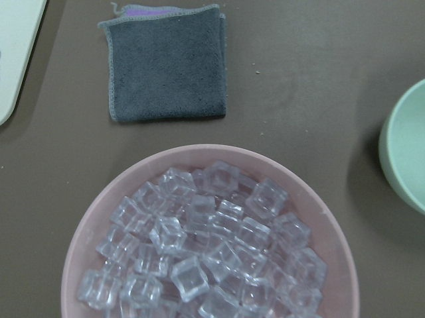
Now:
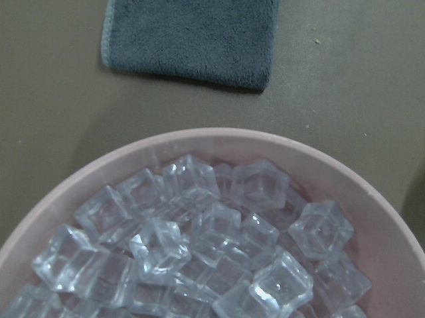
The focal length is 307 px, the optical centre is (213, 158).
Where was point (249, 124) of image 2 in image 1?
[220, 140]
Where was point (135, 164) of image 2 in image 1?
[139, 179]
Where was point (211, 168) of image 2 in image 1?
[190, 174]
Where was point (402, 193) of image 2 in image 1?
[344, 166]
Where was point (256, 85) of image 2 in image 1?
[217, 112]
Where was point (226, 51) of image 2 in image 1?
[192, 94]
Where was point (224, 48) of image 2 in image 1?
[191, 92]
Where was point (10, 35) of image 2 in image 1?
[49, 115]
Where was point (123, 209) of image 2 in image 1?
[138, 208]
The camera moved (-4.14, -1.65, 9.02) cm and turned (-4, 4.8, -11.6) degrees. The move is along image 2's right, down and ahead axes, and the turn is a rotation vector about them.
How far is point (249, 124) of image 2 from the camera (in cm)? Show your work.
In image 1: (220, 140)
Lens distortion: small
Without the rotation = (220, 140) rotated by (4, -4.8, 11.6) degrees = (200, 118)
Shift in x = 200 − 249 = -49 px
Pixels from centre = 200 − 213 = -13 px
Depth = (focal length × move right − pixels from centre × move ahead) / shift = (307 × (-4.14) − (-13) × 9.02) / (-49) = (-1270.98 − (-117.26)) / (-49) = -1153.72 / (-49) = 23.5 cm
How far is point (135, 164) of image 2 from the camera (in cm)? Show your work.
In image 1: (139, 179)
Lens distortion: small
Without the rotation = (139, 179) rotated by (4, -4.8, 11.6) degrees = (111, 140)
Shift in x = 111 − 135 = -24 px
Pixels from centre = 111 − 213 = -102 px
Depth = (focal length × move right − pixels from centre × move ahead) / shift = (307 × (-4.14) − (-102) × 9.02) / (-24) = (-1270.98 − (-920.04)) / (-24) = -350.94 / (-24) = 14.6 cm
